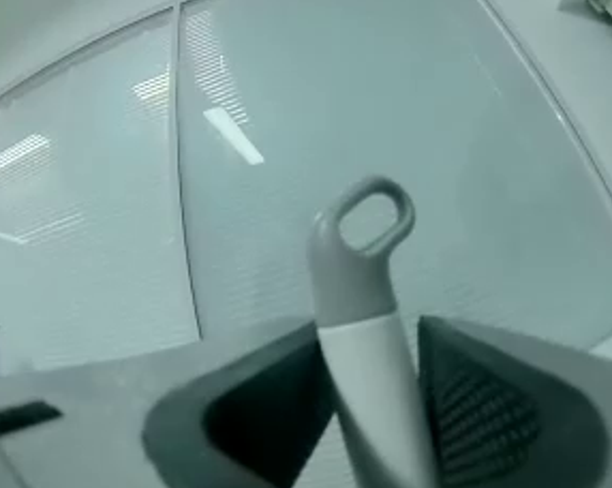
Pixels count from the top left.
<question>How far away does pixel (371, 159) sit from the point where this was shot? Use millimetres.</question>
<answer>825 millimetres</answer>
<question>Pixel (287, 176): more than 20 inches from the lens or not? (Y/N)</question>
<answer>Y</answer>
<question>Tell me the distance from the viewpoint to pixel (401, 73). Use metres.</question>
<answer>0.845 metres</answer>
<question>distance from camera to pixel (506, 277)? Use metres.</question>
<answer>0.699 metres</answer>
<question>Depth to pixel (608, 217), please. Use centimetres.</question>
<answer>63.7 centimetres</answer>
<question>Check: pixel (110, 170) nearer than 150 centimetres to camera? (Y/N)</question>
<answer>Y</answer>
